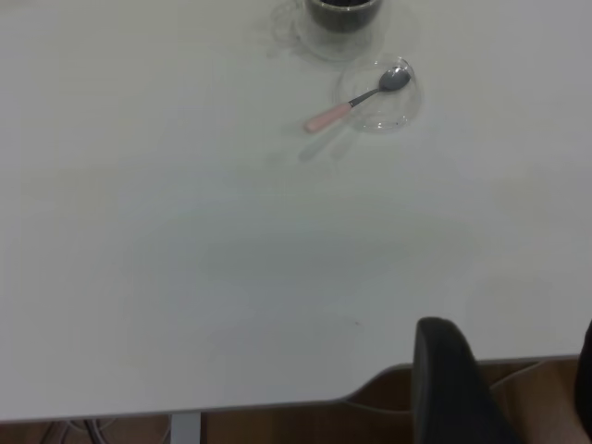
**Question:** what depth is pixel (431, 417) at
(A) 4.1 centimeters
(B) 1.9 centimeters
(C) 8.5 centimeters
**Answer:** (C)

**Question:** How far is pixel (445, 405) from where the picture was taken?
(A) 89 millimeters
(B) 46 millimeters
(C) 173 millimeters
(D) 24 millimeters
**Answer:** (A)

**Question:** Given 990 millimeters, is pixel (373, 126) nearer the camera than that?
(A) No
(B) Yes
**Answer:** (B)

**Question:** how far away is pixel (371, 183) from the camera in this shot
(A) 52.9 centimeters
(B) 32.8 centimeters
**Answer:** (A)

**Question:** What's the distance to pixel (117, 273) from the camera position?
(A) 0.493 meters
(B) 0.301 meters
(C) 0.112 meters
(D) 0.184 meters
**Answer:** (A)

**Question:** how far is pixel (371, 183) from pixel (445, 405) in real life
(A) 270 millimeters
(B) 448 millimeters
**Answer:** (B)

